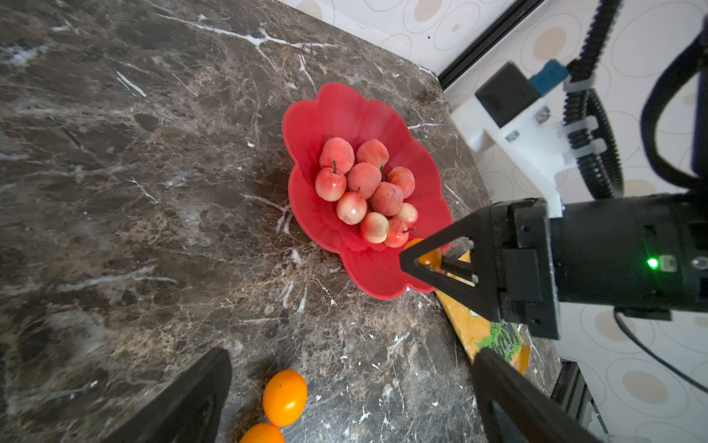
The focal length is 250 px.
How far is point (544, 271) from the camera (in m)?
0.12
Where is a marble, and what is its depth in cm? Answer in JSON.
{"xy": [160, 259], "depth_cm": 18.8}
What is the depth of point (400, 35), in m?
0.53
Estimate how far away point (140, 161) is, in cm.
20.2
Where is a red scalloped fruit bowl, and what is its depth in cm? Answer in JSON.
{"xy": [345, 116], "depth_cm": 32.4}
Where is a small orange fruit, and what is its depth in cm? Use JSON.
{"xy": [286, 388], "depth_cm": 18.4}
